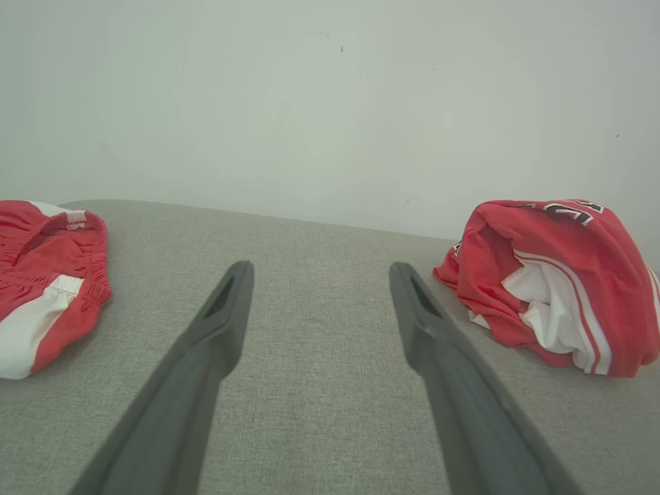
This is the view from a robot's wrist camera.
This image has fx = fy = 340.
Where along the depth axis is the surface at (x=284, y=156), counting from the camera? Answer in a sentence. Seen from the camera, the surface at (x=284, y=156) lies at a depth of 25.7 inches.
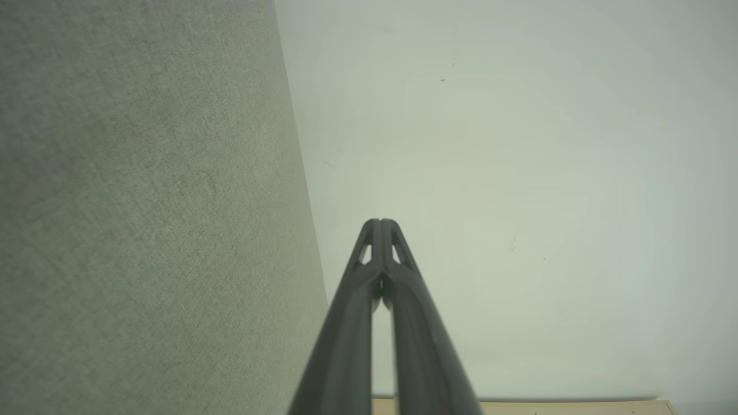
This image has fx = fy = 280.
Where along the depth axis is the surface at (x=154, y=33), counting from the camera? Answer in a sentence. Seen from the camera, the surface at (x=154, y=33) lies at a depth of 5.6 inches.
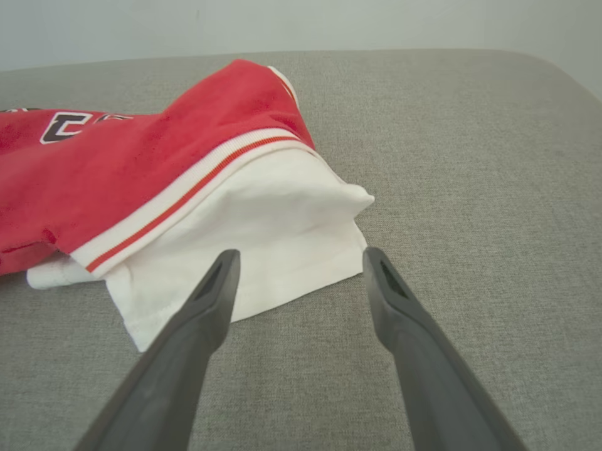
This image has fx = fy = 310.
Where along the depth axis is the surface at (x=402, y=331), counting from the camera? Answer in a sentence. Seen from the camera, the surface at (x=402, y=331) lies at a depth of 3.0 inches.
